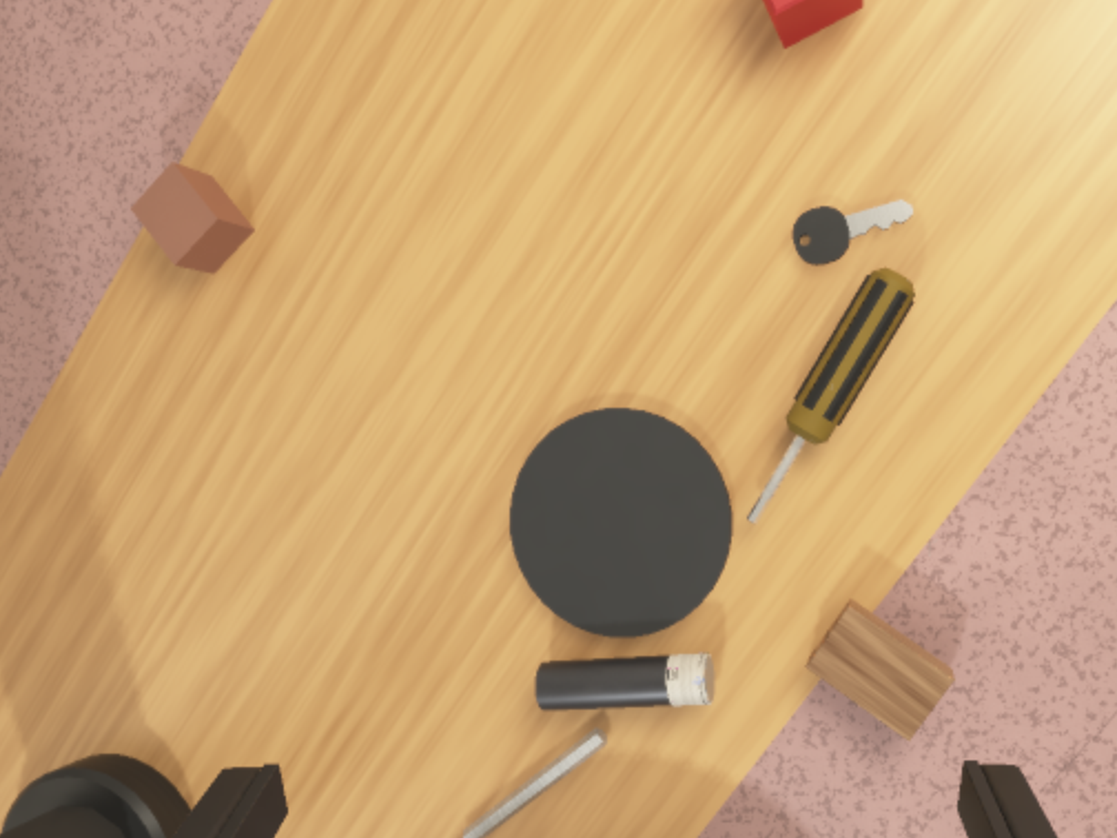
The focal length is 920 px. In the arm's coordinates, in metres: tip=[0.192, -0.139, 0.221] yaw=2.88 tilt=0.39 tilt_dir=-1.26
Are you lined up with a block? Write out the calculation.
Block: at (880, 670)
Spot straight below the gripper: (776, 575)
Gap right in the image ≈ 0.038 m
Gap up in the image ≈ -0.029 m
Image right, in the arm's axes = (cos(yaw), sin(yaw)) = (cos(2.88), sin(2.88)) = (-0.966, 0.259)
Image up, in the arm's axes = (-sin(yaw), cos(yaw)) = (-0.259, -0.966)
Move = gap right × image right + gap up × image up = 0.038 × (-0.966, 0.259) + (-0.029) × (-0.259, -0.966) = (-0.029, 0.038) m
Goal = tip + move = (0.192, -0.139) + (-0.029, 0.038) = (0.163, -0.101) m
Distance to move = √((-0.029)² + 0.038²) = 0.048 m
Lined up (within 0.02 m)? 0.048 ≥ 0.02, so no
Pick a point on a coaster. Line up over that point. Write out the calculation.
Coaster: at (621, 522)
Spot straight below the gripper: (776, 575)
Gap right in the image ≈ -0.058 m
Gap up in the image ≈ 0.019 m
Image right, in the arm's axes = (cos(yaw), sin(yaw)) = (cos(2.88), sin(2.88)) = (-0.966, 0.259)
Image up, in the arm's axes = (-sin(yaw), cos(yaw)) = (-0.259, -0.966)
Move = gap right × image right + gap up × image up = -0.058 × (-0.966, 0.259) + 0.019 × (-0.259, -0.966) = (0.051, -0.033) m
Goal = tip + move = (0.192, -0.139) + (0.051, -0.033) = (0.243, -0.172) m
Distance to move = √(0.051² + (-0.033)²) = 0.061 m
Lined up already (within 0.02 m)? 0.061 ≥ 0.02, so no
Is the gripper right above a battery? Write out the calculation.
Battery: at (626, 681)
Spot straight below the gripper: (776, 575)
Gap right in the image ≈ -0.052 m
Gap up in the image ≈ -0.038 m
Image right, in the arm's axes = (cos(yaw), sin(yaw)) = (cos(2.88), sin(2.88)) = (-0.966, 0.259)
Image up, in the arm's axes = (-sin(yaw), cos(yaw)) = (-0.259, -0.966)
Move = gap right × image right + gap up × image up = -0.052 × (-0.966, 0.259) + (-0.038) × (-0.259, -0.966) = (0.060, 0.023) m
Goal = tip + move = (0.192, -0.139) + (0.060, 0.023) = (0.252, -0.116) m
Distance to move = √(0.060² + 0.023²) = 0.064 m
Lined up (within 0.02 m)? 0.064 ≥ 0.02, so no
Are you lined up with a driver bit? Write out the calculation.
Driver bit: at (535, 785)
Spot straight below the gripper: (776, 575)
Gap right in the image ≈ -0.092 m
Gap up in the image ≈ -0.084 m
Image right, in the arm's axes = (cos(yaw), sin(yaw)) = (cos(2.88), sin(2.88)) = (-0.966, 0.259)
Image up, in the arm's axes = (-sin(yaw), cos(yaw)) = (-0.259, -0.966)
Move = gap right × image right + gap up × image up = -0.092 × (-0.966, 0.259) + (-0.084) × (-0.259, -0.966) = (0.111, 0.057) m
Goal = tip + move = (0.192, -0.139) + (0.111, 0.057) = (0.303, -0.082) m
Distance to move = √(0.111² + 0.057²) = 0.125 m
Lined up (within 0.02 m)? 0.125 ≥ 0.02, so no
